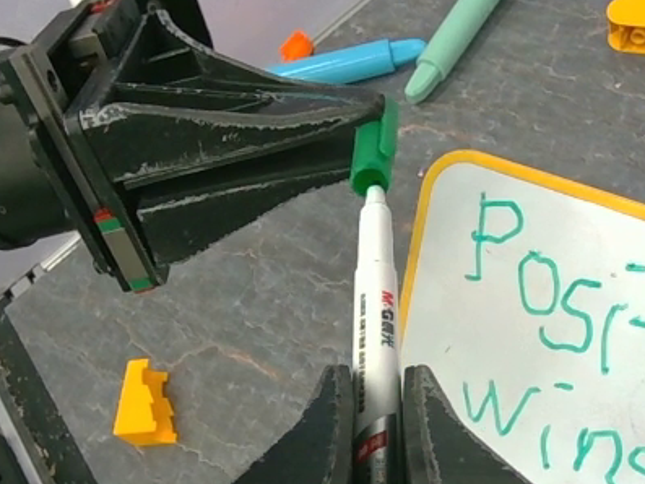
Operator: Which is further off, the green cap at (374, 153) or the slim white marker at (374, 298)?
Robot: The green cap.
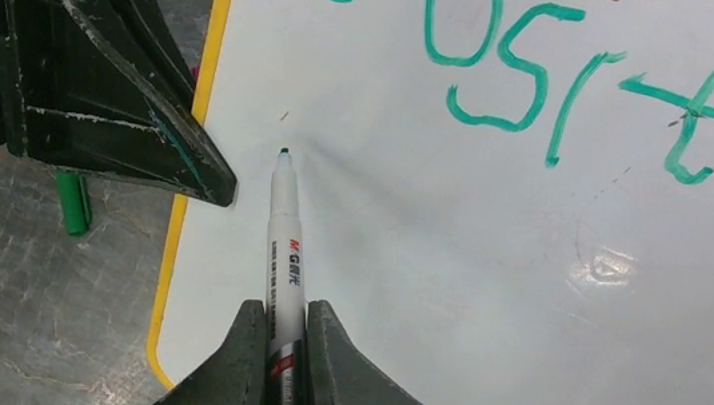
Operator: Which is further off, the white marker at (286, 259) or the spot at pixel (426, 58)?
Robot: The spot at pixel (426, 58).
